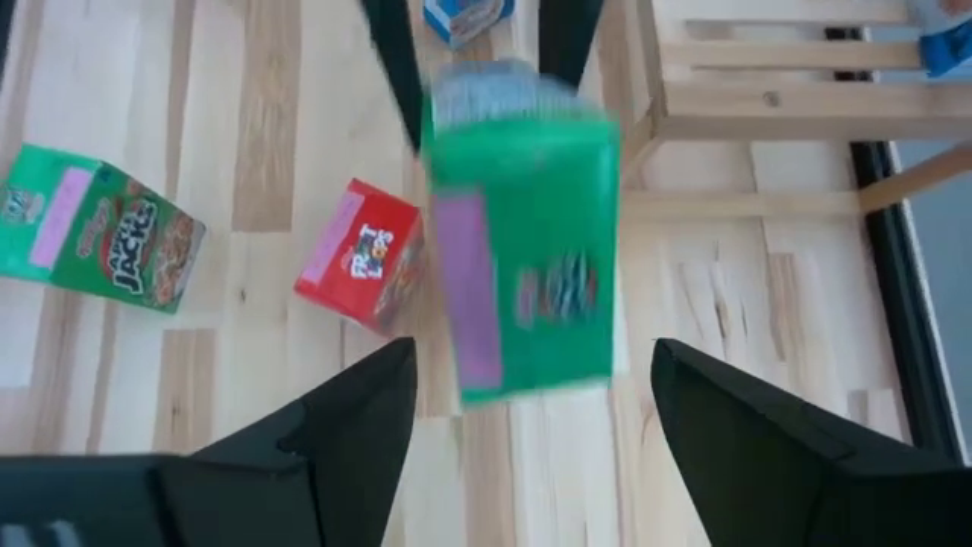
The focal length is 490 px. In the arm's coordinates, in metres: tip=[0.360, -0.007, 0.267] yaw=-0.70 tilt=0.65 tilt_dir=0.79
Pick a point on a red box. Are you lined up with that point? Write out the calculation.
Red box: pixel (359, 275)
Spot straight below the gripper: (533, 364)
Error right in the image ~ -0.072 m
Error up in the image ~ 0.061 m
Image right, in the arm's axes = (cos(yaw), sin(yaw)) = (cos(-0.70), sin(-0.70)) = (0.765, -0.644)
Image up, in the arm's axes = (-sin(yaw), cos(yaw)) = (0.644, 0.765)
Move = error right * image right + error up * image up = -0.072 * (0.765, -0.644) + 0.061 * (0.644, 0.765) = (-0.016, 0.093) m
New position = tip + move = (0.360, -0.007) + (-0.016, 0.093) = (0.344, 0.086) m
Distance to move = sqrt((-0.016)**2 + 0.093**2) = 0.094 m
Lined up (within 0.02 m)? 0.094 >= 0.02, so no
